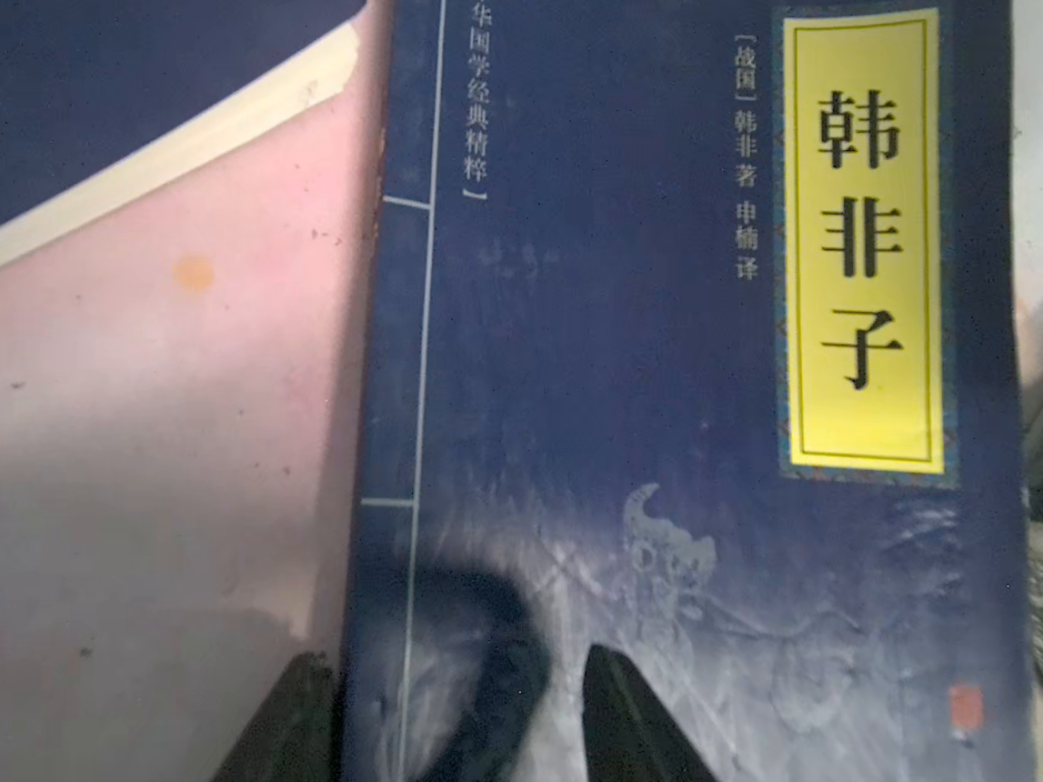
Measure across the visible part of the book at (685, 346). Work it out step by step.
Real span ~ 12.1 cm
Edges: (366, 346), (1015, 346)
Span in pixels = 1015 - 366 = 649 px
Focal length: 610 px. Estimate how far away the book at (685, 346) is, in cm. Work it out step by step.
Distance from the camera = focal length * real span / span in pixels = 610 * 12.1 / 649 = 11.4 cm
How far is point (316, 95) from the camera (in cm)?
10.9
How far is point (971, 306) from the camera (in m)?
0.115
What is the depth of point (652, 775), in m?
0.066
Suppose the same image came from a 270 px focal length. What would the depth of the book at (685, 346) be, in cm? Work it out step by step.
Distance from the camera = focal length * real span / span in pixels = 270 * 12.1 / 649 = 5.0 cm
